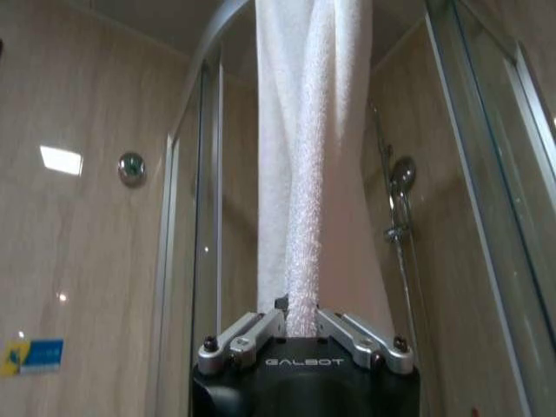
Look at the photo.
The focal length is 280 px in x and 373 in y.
Operator: Checking: how far is point (108, 159) from my camera right now? Answer in cm. Leave out the unit.
Robot: 96.0
Operator: Depth of point (85, 24) from the viewer? Answer in cm. Leave out the unit.
Robot: 102.1
Operator: Work out how far point (49, 285) is from the camera's viewpoint. Answer in cm. Leave out the unit.
Robot: 76.9
Operator: camera to point (15, 221) distance pls
Answer in cm. Leave out the unit.
Robot: 77.5
